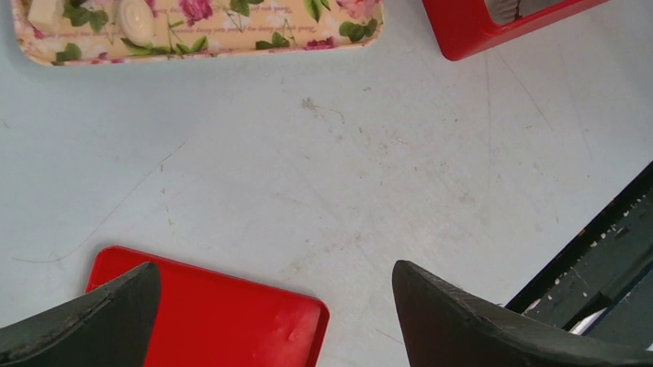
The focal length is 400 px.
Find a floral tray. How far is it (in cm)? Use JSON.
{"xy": [205, 27], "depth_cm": 33.0}
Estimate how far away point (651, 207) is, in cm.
39.4
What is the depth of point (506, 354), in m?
0.07
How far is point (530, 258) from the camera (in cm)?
38.0
